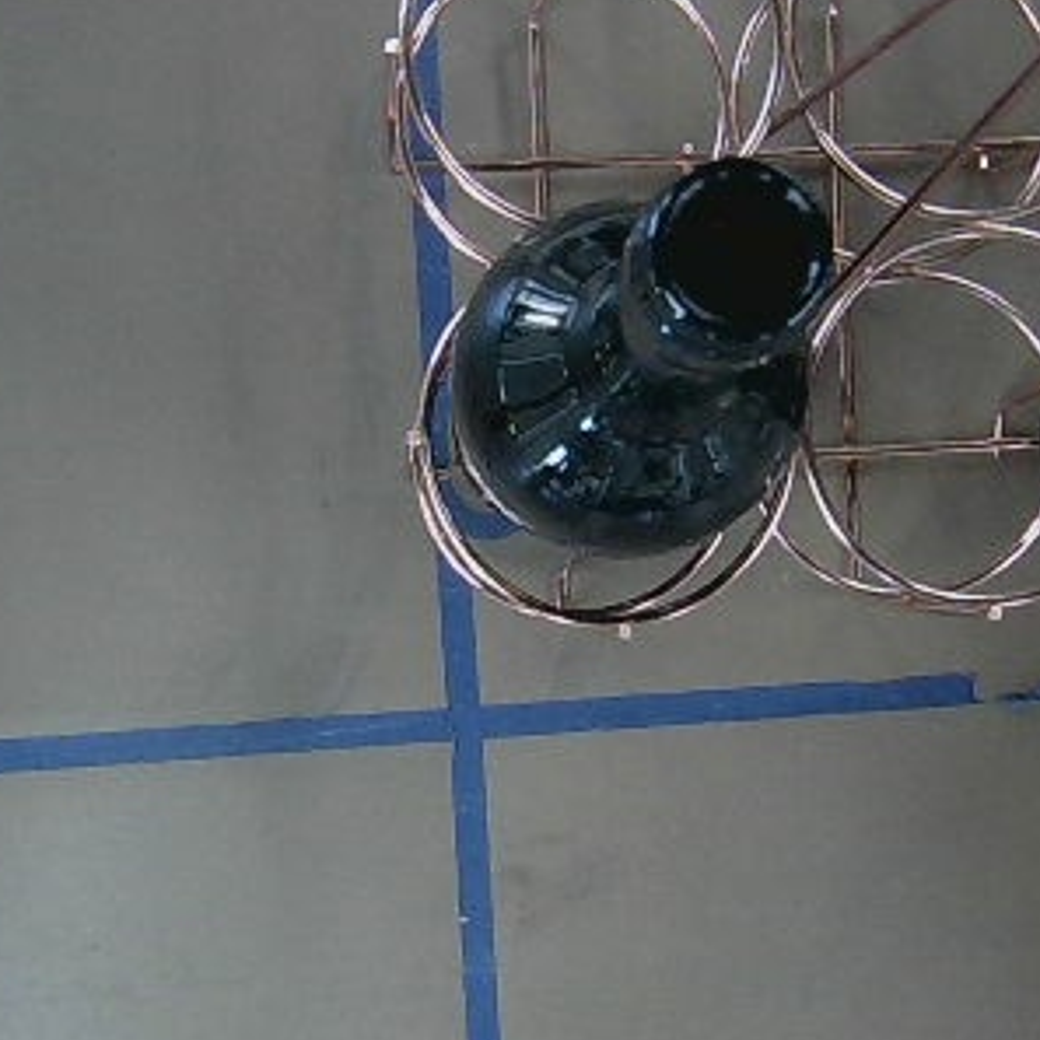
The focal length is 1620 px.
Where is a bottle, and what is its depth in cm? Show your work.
Pixel: (681, 439)
Endpoints: (466, 315), (806, 383)
Size in pixels = √((806 - 466)² + (383 - 315)²) = 347 px
True size ≈ 6.9 cm
Depth = focal length × true size / size in pixels = 1620 × 6.9 / 347 = 32.2 cm
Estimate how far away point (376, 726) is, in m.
0.48
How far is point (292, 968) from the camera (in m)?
0.48
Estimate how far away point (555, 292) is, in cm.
31.1
